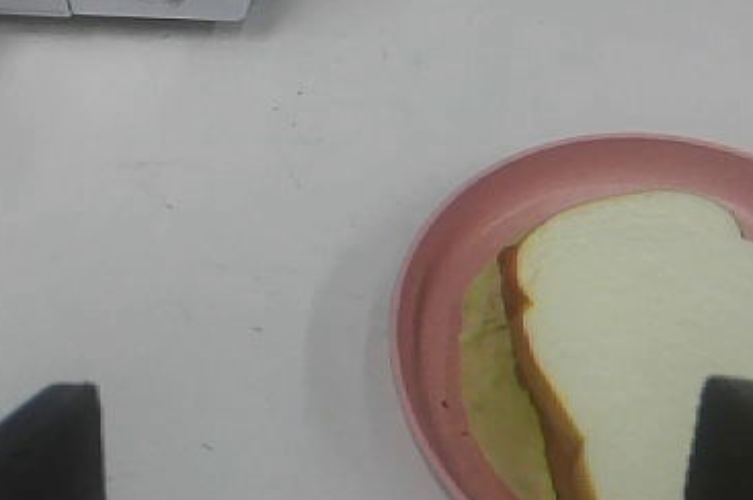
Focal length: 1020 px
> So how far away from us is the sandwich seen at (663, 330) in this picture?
14.1 inches
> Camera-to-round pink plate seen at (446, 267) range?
16.6 inches
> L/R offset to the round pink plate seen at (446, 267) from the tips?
right: 1.1 inches
